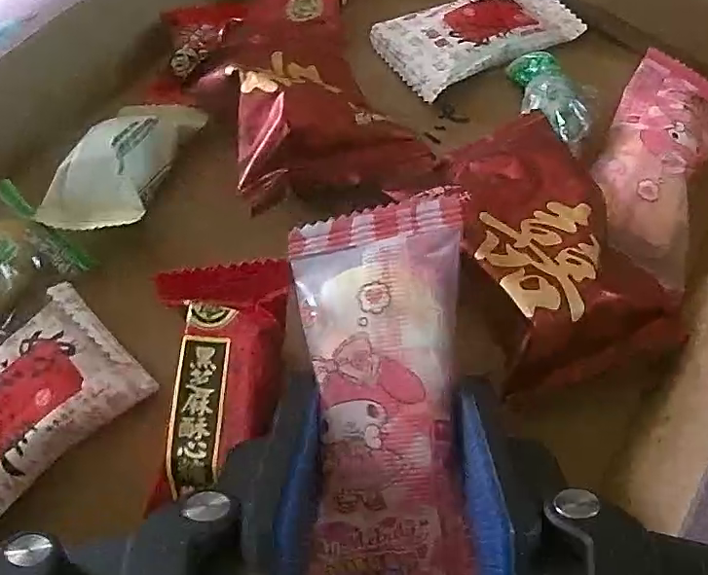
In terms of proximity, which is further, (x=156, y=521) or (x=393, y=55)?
(x=393, y=55)

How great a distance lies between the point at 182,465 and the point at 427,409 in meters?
0.049

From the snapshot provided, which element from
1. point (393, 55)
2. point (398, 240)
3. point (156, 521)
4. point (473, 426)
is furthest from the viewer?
point (393, 55)

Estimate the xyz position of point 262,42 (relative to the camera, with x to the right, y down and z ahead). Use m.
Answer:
(-0.029, -0.076, 0.175)

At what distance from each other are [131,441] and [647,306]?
12.2 cm

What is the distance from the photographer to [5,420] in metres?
0.118

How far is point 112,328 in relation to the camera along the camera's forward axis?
14.1 centimetres

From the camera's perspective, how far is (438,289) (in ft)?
0.404

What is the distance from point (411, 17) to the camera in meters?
0.186

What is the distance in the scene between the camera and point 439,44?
0.588 feet

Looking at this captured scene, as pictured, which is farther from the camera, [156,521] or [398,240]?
[398,240]

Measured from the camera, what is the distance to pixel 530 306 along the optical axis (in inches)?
4.74

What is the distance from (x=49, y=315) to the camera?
0.442ft

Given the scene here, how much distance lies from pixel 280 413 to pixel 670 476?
0.073m

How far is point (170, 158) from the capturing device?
6.37 inches

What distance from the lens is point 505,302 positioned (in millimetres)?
124

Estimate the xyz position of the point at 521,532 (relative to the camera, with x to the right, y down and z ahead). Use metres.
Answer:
(0.022, 0.033, 0.074)

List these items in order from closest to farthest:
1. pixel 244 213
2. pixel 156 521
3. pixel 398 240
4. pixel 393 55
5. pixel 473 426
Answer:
pixel 156 521 → pixel 473 426 → pixel 398 240 → pixel 244 213 → pixel 393 55

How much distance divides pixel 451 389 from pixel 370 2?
15.7 centimetres

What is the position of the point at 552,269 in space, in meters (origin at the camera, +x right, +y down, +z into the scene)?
(0.043, -0.003, 0.124)

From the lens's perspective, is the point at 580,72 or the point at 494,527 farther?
the point at 580,72

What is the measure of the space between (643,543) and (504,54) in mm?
160

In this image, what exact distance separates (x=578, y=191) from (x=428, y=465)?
2.95 inches
